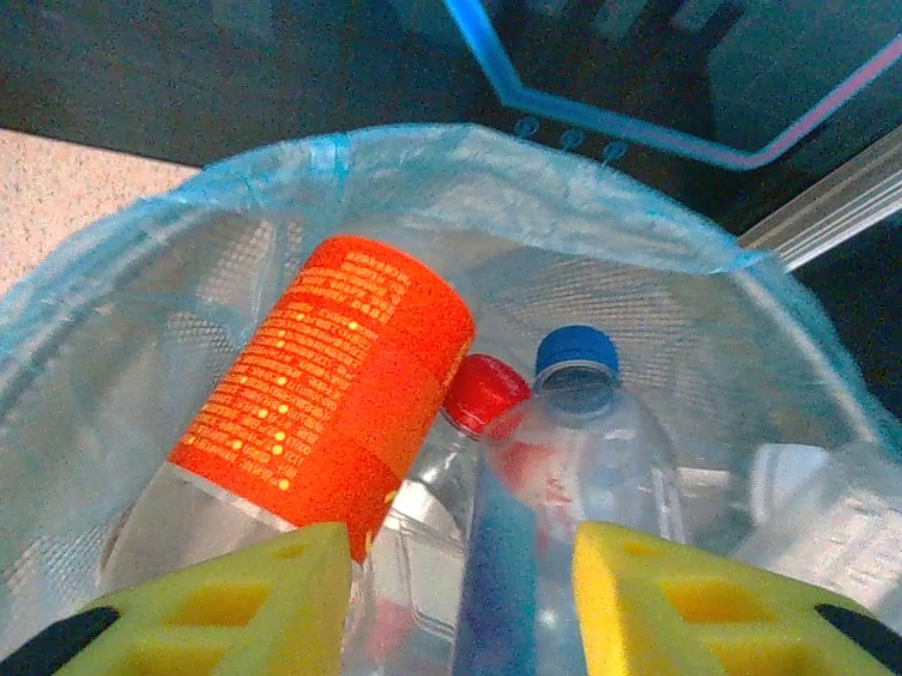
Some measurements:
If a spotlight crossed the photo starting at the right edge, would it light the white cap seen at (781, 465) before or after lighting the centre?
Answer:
Before
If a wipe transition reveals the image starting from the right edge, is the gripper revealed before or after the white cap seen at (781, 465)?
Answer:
After
